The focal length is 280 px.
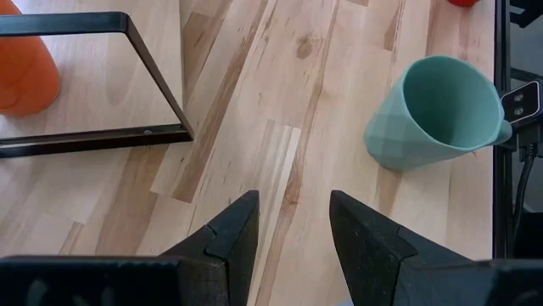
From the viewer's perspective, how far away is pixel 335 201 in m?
0.100

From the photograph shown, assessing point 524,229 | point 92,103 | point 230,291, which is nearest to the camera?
point 230,291

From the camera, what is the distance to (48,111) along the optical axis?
247mm

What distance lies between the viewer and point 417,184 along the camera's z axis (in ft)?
1.000

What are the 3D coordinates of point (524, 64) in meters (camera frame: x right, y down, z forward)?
(0.340, -0.123, 0.368)

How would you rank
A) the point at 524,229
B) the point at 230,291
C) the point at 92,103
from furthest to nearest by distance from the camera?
the point at 524,229
the point at 92,103
the point at 230,291

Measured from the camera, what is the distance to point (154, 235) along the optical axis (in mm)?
265

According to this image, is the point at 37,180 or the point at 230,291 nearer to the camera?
the point at 230,291

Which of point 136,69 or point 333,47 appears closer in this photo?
point 136,69

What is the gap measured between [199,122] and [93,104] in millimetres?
101

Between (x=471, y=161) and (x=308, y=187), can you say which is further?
(x=471, y=161)

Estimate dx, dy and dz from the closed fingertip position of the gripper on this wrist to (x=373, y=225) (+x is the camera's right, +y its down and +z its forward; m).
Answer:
(0.017, 0.000, -0.035)

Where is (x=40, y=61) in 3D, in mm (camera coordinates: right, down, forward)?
(-192, -77, 224)

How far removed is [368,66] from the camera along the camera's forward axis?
0.349 m

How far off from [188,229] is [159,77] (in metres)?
0.154

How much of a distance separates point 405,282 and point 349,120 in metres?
0.280

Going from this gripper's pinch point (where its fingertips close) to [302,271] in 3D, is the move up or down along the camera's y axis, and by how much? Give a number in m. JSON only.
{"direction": "down", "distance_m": 0.094}

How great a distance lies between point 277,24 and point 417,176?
25.4 centimetres

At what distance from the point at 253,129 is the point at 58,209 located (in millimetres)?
207

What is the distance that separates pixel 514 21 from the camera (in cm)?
63.7

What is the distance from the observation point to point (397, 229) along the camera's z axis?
73 mm

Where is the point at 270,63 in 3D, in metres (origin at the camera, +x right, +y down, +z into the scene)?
(-0.004, -0.113, 0.337)

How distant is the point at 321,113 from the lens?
1.056ft

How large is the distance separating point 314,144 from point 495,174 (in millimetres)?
216

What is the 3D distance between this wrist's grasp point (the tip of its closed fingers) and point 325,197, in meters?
0.189

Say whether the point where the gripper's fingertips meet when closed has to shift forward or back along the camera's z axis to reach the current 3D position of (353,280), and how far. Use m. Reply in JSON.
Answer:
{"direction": "back", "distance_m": 0.026}

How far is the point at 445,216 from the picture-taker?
0.296 meters
